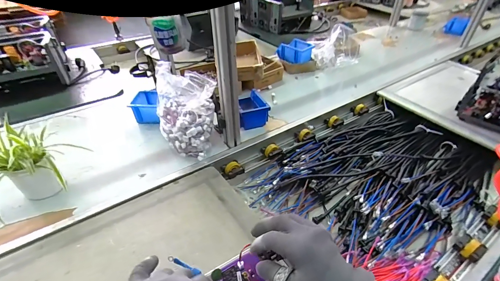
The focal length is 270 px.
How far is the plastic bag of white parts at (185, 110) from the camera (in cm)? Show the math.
Endpoints: (186, 71), (182, 155)
Actual size: about 23.7 cm
Size in pixels = sqrt((186 - 182)^2 + (155 - 71)^2) = 84 px
Distance from the camera = focal length * actual size / size in pixels = 270 * 23.7 / 84 = 76.2 cm
